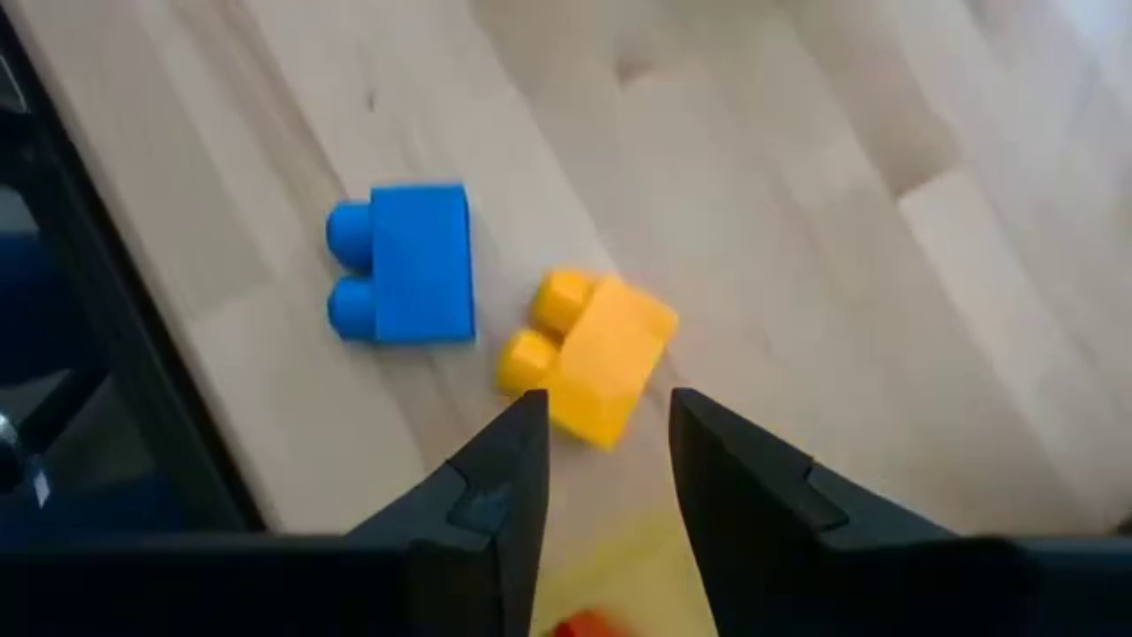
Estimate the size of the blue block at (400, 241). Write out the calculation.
True span ≈ 6.3 cm
Opposite edges: (399, 186), (402, 342)
Span in the image = sqrt((402 - 399)^2 + (342 - 186)^2) = 156 px
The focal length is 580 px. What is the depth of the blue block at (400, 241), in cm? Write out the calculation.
Depth = focal length * true span / span in the image = 580 * 6.3 / 156 = 23.4 cm
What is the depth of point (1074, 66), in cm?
30.3
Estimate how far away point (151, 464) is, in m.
0.240
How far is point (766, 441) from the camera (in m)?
0.079
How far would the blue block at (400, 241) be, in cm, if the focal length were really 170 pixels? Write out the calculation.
Depth = focal length * true span / span in the image = 170 * 6.3 / 156 = 6.9 cm
